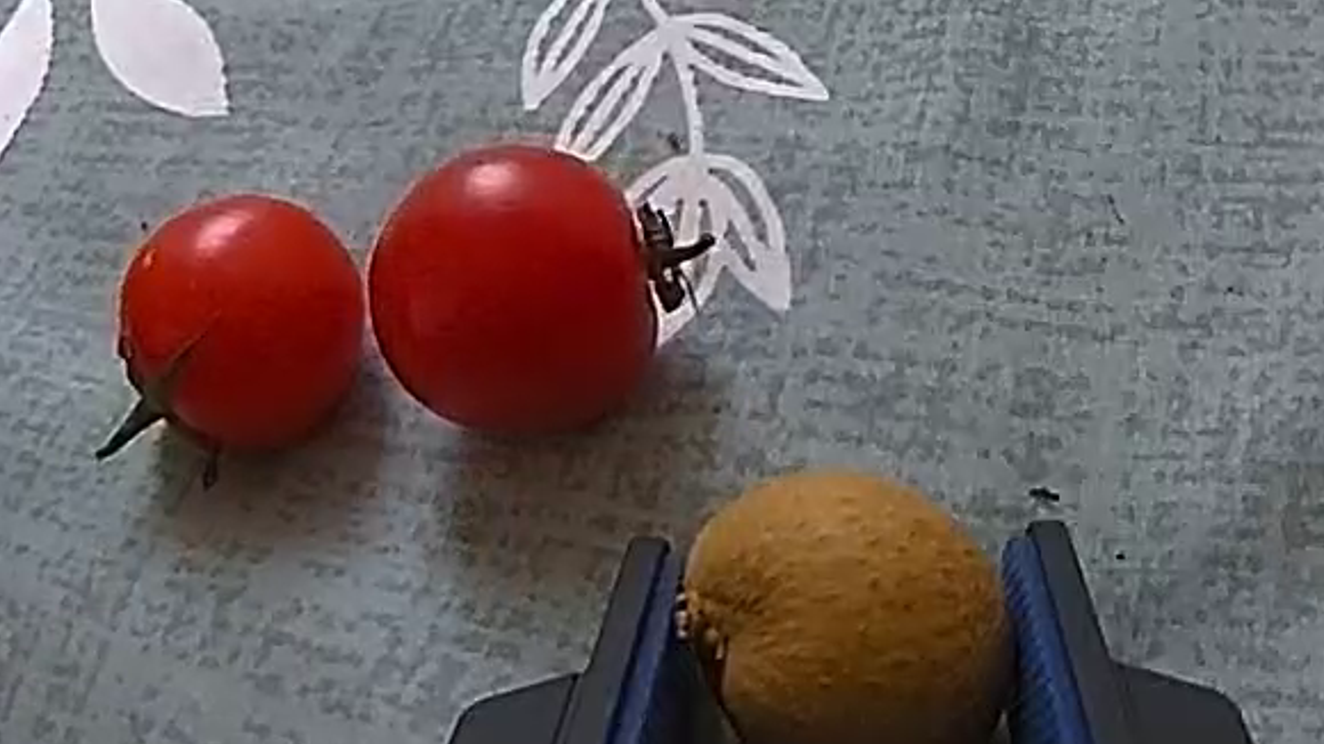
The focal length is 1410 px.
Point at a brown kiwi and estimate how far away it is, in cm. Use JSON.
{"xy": [838, 615], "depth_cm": 10.5}
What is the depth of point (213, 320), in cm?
13.6
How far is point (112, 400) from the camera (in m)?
0.154
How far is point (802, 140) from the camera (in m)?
0.164
